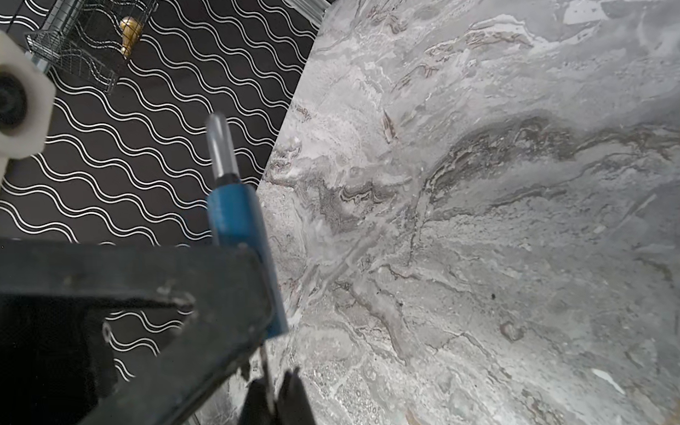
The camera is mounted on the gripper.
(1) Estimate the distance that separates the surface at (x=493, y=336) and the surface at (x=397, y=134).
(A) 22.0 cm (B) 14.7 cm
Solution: A
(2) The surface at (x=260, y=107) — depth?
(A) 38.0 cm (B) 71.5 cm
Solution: B
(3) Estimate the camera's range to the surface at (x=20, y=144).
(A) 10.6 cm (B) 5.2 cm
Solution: A
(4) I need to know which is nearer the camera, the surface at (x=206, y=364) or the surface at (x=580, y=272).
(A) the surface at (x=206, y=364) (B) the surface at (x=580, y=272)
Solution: A
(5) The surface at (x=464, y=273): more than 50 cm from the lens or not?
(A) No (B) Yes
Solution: A
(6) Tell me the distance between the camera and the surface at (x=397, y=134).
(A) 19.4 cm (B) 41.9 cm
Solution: B
